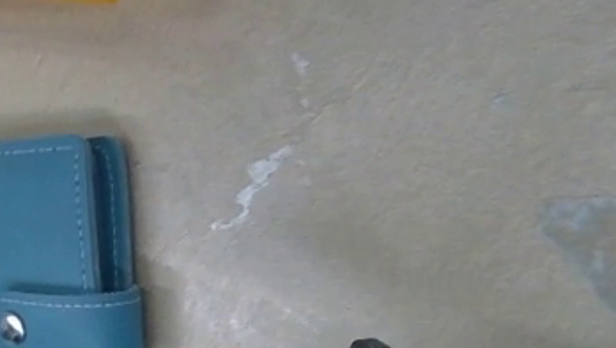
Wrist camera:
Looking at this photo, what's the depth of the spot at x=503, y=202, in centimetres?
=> I'd estimate 17.5 centimetres.
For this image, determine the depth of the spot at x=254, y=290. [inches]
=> The camera is 7.8 inches from the spot at x=254, y=290.
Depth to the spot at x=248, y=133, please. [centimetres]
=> It's roughly 19.5 centimetres from the lens.
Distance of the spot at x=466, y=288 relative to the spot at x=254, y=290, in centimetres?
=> Around 5.3 centimetres.
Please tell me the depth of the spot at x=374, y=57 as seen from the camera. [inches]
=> 7.2 inches from the camera.
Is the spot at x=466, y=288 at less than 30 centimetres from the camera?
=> yep
